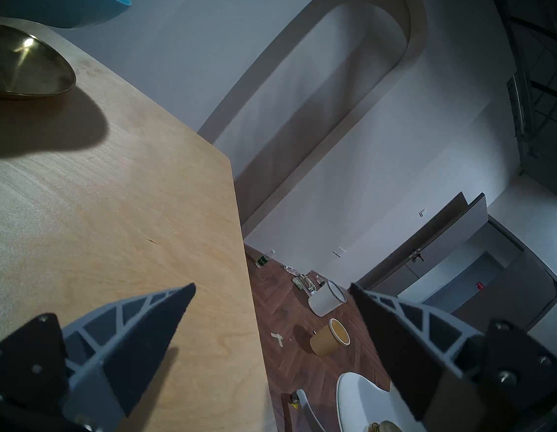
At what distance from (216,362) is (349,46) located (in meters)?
1.998

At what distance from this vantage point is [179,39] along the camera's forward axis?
3.795 feet

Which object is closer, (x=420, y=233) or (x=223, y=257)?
(x=223, y=257)

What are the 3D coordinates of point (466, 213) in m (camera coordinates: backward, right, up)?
(-2.725, 2.293, 0.039)

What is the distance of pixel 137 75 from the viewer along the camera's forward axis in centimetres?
119.4

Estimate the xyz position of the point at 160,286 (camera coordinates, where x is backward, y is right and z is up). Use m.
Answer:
(-0.175, -0.090, -0.053)

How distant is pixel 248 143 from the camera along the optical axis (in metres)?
1.797

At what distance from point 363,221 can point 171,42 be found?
205.9 centimetres

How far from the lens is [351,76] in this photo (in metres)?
1.708

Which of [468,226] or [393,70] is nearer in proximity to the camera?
[393,70]

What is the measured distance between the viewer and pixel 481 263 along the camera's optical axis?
453.6cm

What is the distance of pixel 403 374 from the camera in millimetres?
74

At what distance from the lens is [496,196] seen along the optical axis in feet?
10.274

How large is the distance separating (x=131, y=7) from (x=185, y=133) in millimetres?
1392

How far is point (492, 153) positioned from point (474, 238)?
236.4cm

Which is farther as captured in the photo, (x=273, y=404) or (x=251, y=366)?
(x=273, y=404)

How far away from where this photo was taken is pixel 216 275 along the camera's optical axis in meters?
0.237

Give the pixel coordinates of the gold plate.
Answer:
[16, 66]
